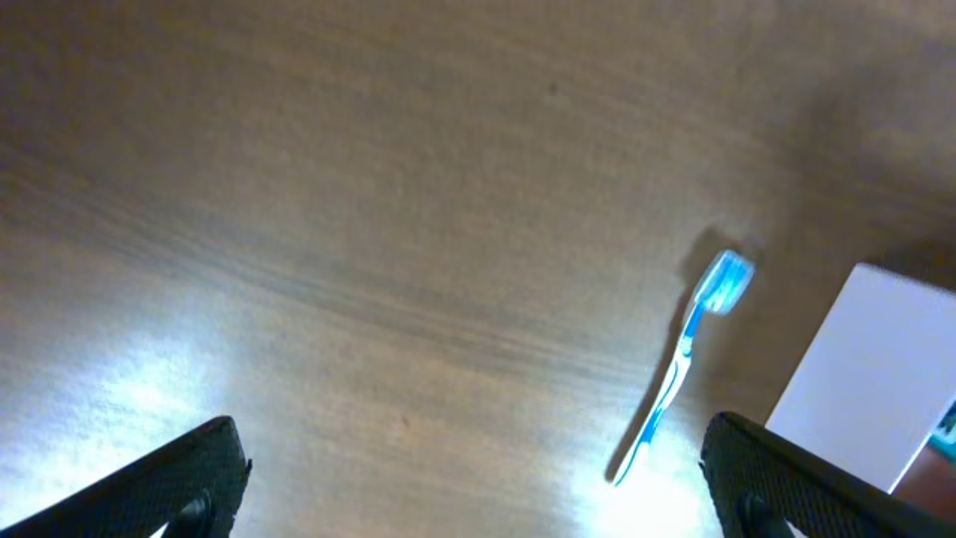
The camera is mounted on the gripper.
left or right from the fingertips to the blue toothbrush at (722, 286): right
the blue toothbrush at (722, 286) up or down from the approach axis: down
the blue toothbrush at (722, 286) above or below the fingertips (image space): above
